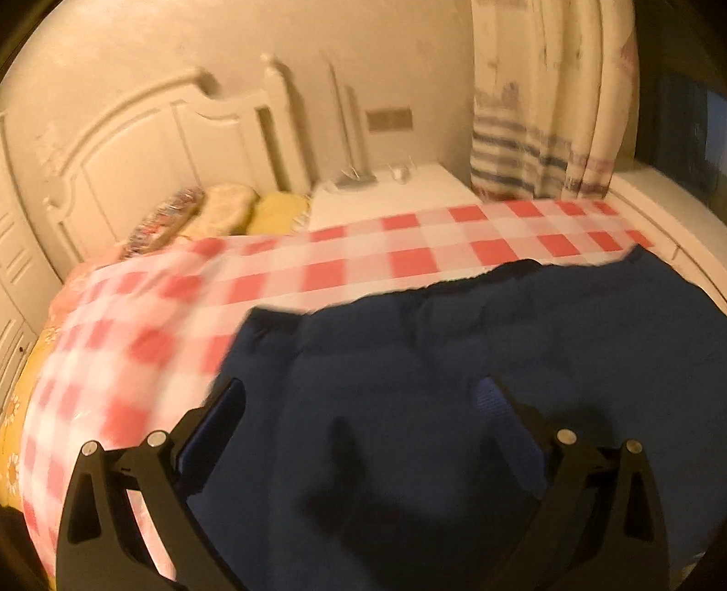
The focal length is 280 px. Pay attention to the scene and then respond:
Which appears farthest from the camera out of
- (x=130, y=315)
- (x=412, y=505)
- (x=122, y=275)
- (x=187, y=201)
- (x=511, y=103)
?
(x=187, y=201)

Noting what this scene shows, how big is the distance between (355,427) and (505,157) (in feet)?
2.915

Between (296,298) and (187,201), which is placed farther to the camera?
(187,201)

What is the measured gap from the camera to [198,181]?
94.9 centimetres

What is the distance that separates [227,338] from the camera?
306 mm

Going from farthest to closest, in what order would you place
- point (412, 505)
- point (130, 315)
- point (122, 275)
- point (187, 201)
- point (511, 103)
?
point (187, 201) > point (511, 103) > point (122, 275) > point (130, 315) > point (412, 505)

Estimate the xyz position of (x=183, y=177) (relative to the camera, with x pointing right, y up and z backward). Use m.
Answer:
(-0.741, 0.492, -0.921)

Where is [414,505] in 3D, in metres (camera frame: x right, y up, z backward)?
(0.028, -0.115, -0.121)

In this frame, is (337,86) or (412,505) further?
(337,86)

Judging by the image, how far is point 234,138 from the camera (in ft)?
2.835

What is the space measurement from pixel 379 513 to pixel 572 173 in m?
0.665

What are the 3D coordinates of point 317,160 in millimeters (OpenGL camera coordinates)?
(-181, 532, -1015)

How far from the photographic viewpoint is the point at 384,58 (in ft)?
2.498

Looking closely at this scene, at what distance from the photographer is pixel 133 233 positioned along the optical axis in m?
0.761

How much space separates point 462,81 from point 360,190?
63.4 cm

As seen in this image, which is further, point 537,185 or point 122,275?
point 537,185

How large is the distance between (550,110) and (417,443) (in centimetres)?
79.1

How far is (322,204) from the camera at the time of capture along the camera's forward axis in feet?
2.953

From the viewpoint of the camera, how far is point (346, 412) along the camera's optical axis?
164 millimetres

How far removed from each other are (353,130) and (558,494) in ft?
3.738

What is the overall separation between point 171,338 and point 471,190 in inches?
37.32

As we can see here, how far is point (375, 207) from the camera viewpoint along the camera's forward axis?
0.810m

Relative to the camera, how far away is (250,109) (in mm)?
795
